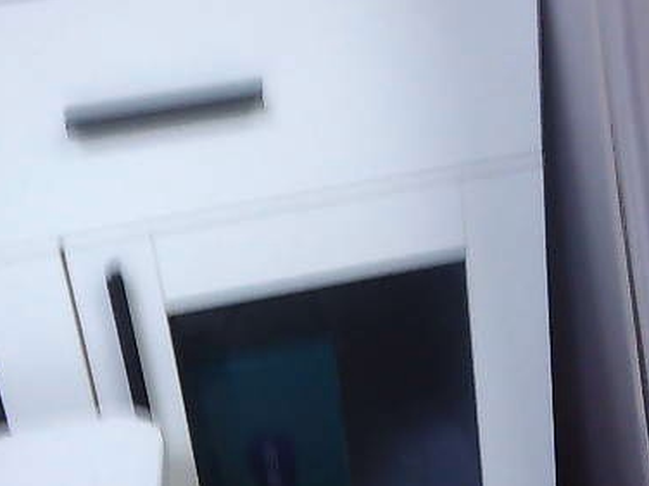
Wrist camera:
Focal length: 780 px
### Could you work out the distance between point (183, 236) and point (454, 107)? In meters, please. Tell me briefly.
Point (183, 236) and point (454, 107) are 0.238 m apart.

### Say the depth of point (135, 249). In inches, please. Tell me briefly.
Point (135, 249) is at a depth of 24.2 in.

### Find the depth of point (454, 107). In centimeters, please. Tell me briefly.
The distance from the camera to point (454, 107) is 62.1 cm.

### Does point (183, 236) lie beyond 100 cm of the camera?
No.

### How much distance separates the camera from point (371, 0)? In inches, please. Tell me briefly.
Point (371, 0) appears at a camera distance of 22.9 in.

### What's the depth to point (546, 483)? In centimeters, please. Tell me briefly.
The depth of point (546, 483) is 75.9 cm.

